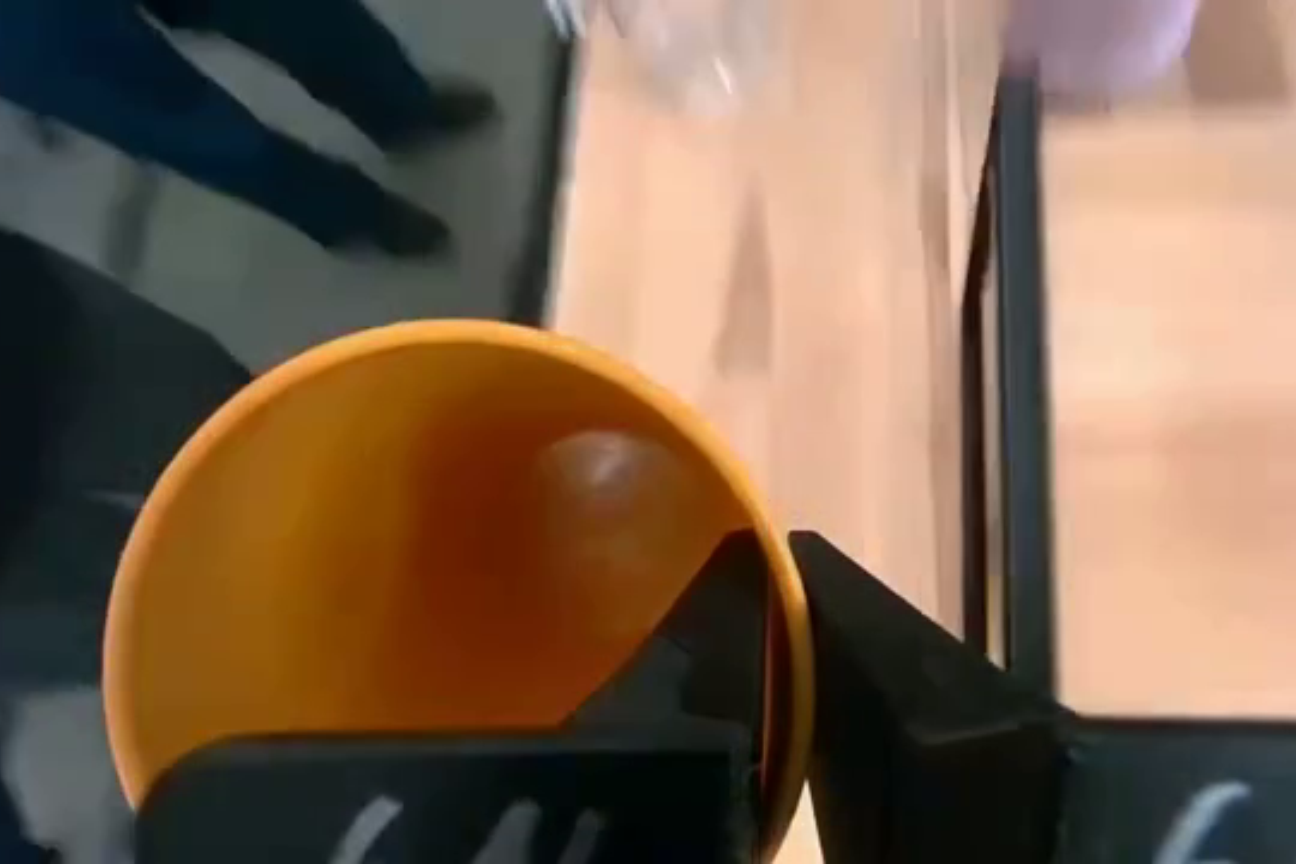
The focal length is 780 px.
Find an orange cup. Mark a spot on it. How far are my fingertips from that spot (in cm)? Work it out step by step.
Where the fingertips would meet: at (781, 563), depth ≈ 10.9 cm
Orange cup: at (442, 512), depth ≈ 13.4 cm
Forward = object depth - fingertip depth = 13.4 - 10.9 = 2.5 cm
Right of the fingertips ≈ -5.6 cm
Down from the fingertips ≈ -0.4 cm
Straight-line distance = sqrt(forward^2 + right^2 + down^2) = sqrt(2.5^2 + (-5.6)^2 + (-0.4)^2) = 6.1 cm
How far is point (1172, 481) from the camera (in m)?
0.22
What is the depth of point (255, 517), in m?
0.11
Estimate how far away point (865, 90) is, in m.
0.44
